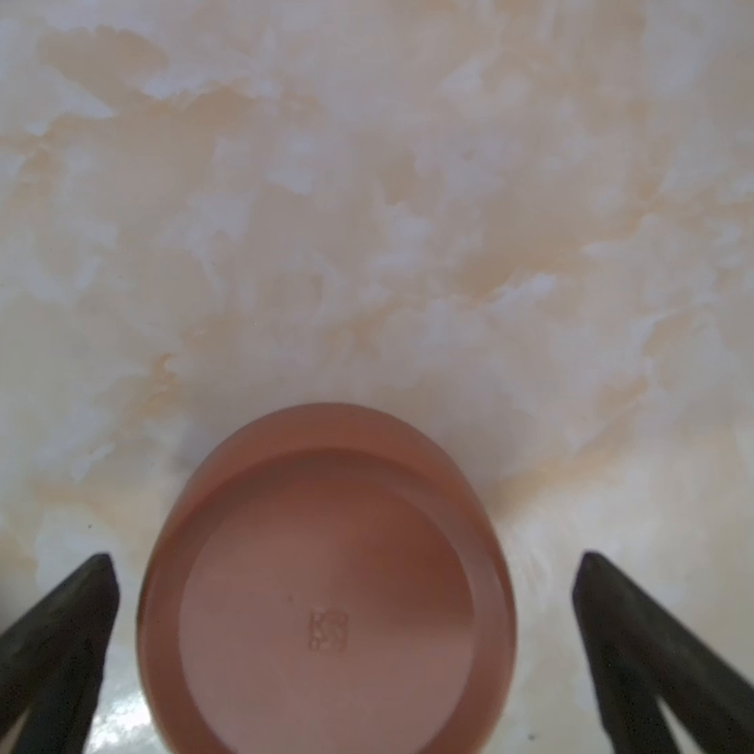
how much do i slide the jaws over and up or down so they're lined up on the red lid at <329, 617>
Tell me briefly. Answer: Adjust 0.004 m left and 0.008 m down.
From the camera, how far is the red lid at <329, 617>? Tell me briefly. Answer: Close to 0.098 m.
